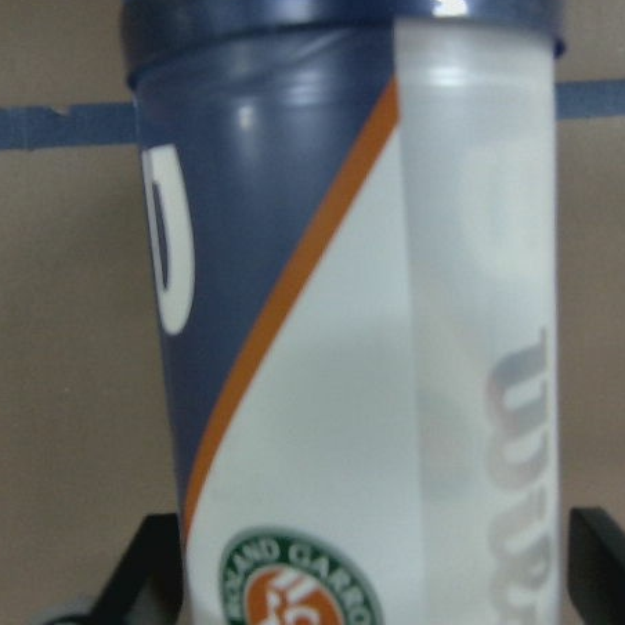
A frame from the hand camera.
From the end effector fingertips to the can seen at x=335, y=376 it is 8.5 centimeters.
